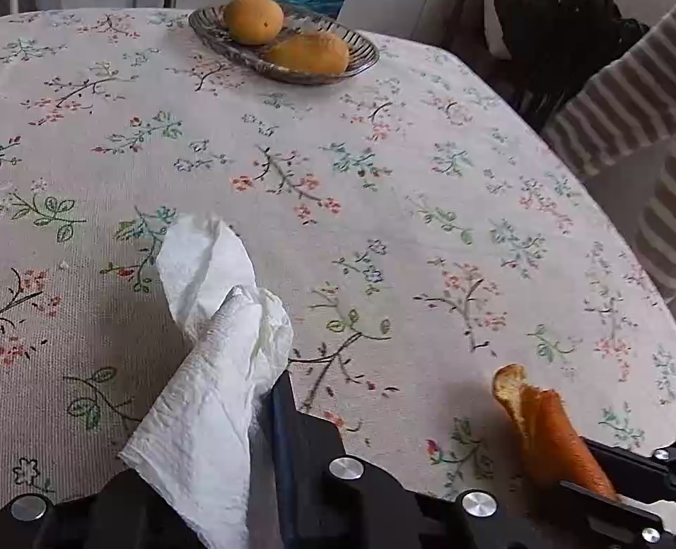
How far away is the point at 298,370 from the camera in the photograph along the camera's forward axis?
14.6 centimetres

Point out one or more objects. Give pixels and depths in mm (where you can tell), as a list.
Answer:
- dark chair (559,34): 892 mm
- crumpled white paper tissue (222,373): 86 mm
- glass dish (356,63)
- peel (540,430): 141 mm
- floral tablecloth (389,184): 238 mm

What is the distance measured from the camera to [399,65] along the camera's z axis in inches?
14.75

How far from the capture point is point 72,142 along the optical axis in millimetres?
177

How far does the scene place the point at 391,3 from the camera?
1181 mm

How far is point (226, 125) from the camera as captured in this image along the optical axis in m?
0.224

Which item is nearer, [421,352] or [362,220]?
[421,352]

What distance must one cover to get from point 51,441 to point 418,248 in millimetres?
175

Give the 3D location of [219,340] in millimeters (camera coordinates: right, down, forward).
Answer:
(-26, 15, 93)

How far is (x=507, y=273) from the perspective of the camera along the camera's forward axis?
0.734 ft

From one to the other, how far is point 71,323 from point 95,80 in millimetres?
173

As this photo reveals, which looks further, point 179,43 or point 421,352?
point 179,43

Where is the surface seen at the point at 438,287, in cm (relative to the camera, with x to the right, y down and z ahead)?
(4.6, 0.6, 19.7)

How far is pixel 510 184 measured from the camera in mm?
293

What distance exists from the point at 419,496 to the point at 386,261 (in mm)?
129

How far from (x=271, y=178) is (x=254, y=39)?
15.3 centimetres

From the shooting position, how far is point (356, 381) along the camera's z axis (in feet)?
0.496
